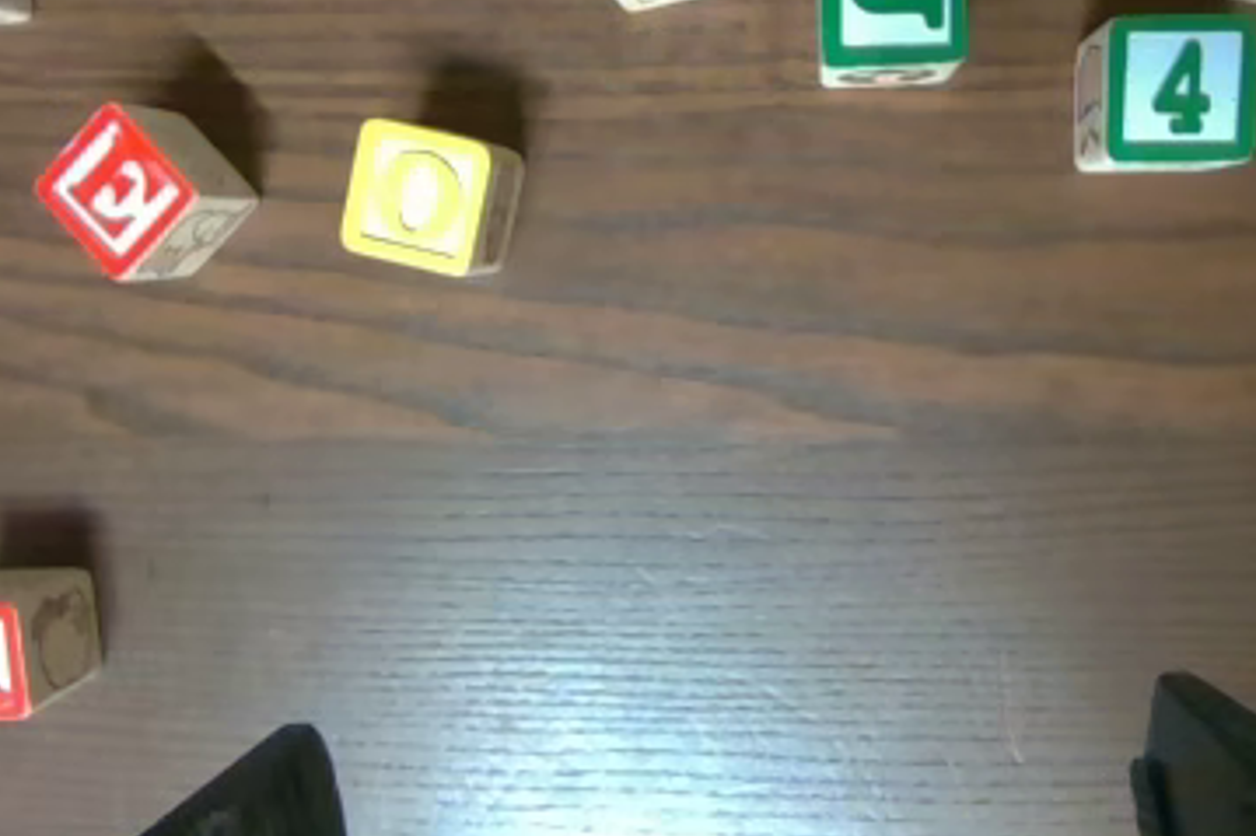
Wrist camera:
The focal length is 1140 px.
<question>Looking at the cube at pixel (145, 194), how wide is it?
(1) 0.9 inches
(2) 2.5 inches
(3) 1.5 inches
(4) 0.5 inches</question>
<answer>(3) 1.5 inches</answer>
